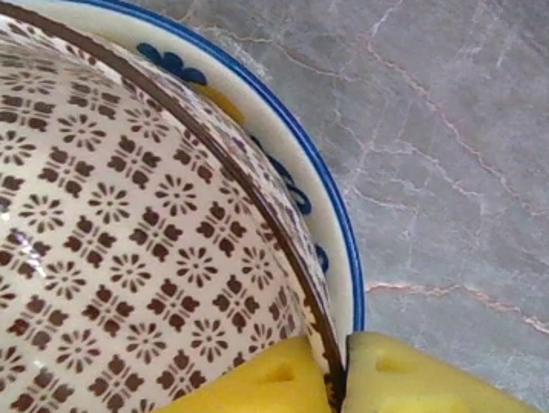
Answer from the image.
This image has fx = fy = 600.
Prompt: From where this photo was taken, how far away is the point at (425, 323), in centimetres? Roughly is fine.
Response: 20 cm or so.

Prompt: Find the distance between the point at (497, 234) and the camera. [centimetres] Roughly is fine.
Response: Close to 19 cm.

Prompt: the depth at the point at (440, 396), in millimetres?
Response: Roughly 72 mm.

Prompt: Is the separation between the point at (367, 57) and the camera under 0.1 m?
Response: Nope

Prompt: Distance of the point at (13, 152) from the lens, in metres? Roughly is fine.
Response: It's about 0.13 m away.

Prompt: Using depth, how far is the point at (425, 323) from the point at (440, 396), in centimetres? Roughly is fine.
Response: Looks like 13 cm.

